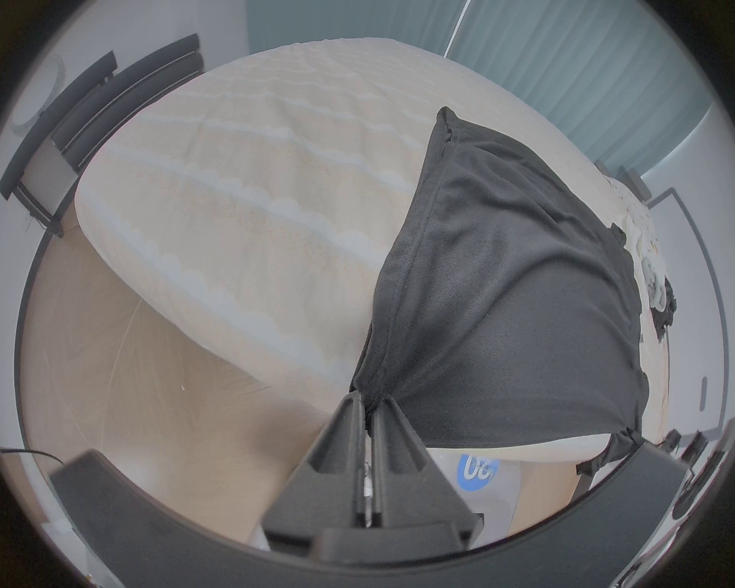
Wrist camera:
pixel 275,314 depth value (cm)	11
lens-to-pixel 294,189 distance (cm)	14
sensor-to-pixel 404,222 distance (cm)	14
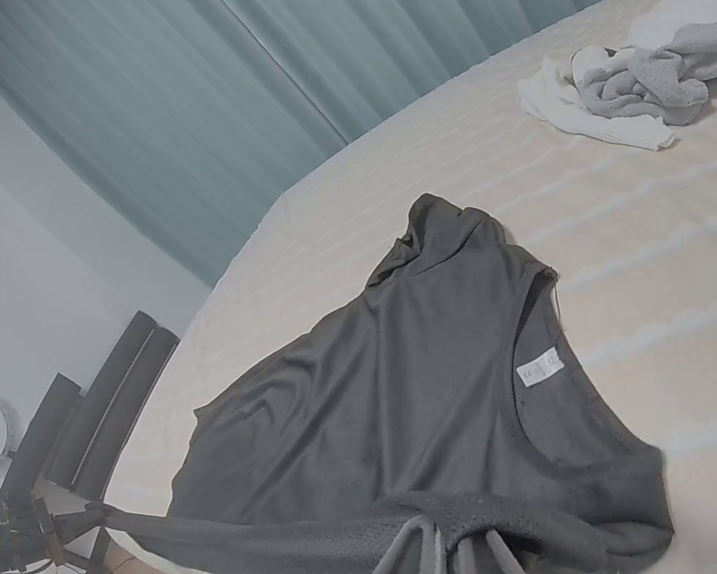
pixel 343,98 depth value (cm)	166
lens-to-pixel 555,19 distance (cm)	118
sensor-to-pixel 641,359 distance (cm)	18
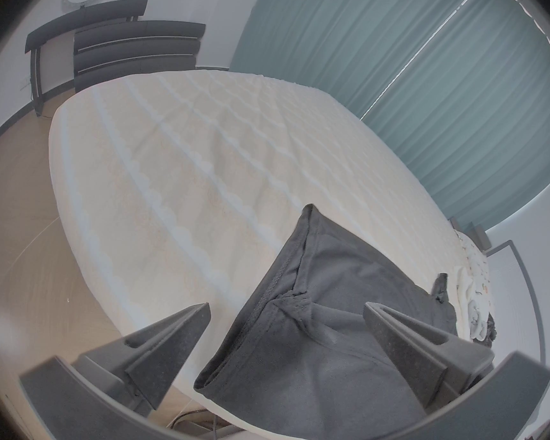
pixel 247,138 depth value (cm)	28
lens-to-pixel 148,271 distance (cm)	12
sensor-to-pixel 256,151 distance (cm)	27
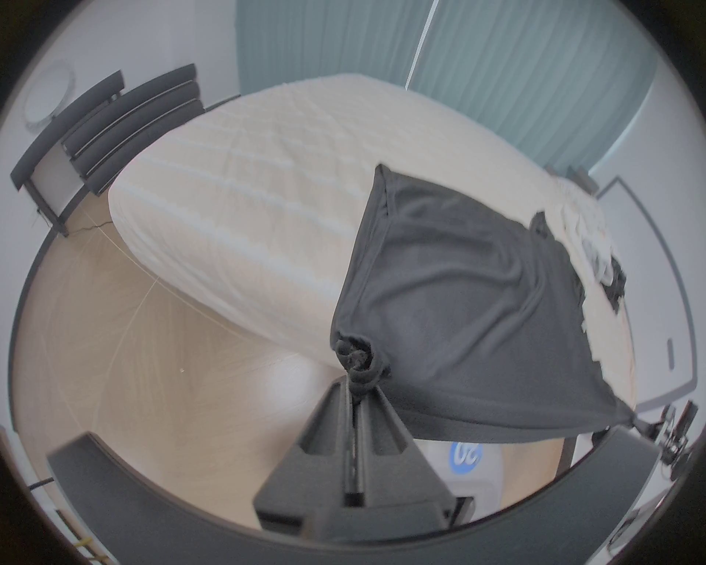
pixel 414,212 depth value (cm)	26
lens-to-pixel 314,136 distance (cm)	32
sensor-to-pixel 514,306 distance (cm)	22
